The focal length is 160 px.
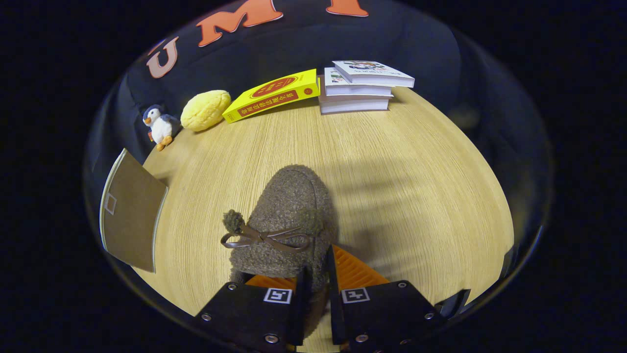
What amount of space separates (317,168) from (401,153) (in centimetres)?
14.0

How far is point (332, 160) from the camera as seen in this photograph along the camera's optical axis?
0.796 feet

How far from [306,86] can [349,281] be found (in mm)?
375

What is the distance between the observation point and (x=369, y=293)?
6.1 cm

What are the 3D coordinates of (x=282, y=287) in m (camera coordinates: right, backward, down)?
(-0.022, -0.079, 0.074)

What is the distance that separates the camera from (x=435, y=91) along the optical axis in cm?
46.3

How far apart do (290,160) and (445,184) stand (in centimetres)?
25.1

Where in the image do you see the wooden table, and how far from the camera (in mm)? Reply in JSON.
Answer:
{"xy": [416, 186], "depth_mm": 197}

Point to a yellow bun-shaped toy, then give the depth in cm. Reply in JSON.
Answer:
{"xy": [205, 110], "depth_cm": 31.6}

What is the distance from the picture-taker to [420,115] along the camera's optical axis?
0.29 meters

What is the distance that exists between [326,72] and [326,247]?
0.48 meters

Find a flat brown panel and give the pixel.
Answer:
(130, 215)

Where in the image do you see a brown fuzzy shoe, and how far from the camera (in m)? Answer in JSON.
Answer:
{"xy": [289, 215], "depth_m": 0.129}

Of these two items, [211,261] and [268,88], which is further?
[268,88]

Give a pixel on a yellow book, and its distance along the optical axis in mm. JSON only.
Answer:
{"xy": [274, 94], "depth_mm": 303}

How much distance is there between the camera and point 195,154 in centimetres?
31.7

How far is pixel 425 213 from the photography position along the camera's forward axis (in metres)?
0.17

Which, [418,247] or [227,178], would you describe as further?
[227,178]

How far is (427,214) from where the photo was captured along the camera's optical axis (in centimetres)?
17.0

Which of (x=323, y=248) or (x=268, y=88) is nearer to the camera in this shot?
(x=323, y=248)

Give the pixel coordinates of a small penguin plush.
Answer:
[159, 126]

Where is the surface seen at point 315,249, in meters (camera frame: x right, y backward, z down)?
(-0.002, -0.115, 0.059)

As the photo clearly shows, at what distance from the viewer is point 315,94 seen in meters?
0.31
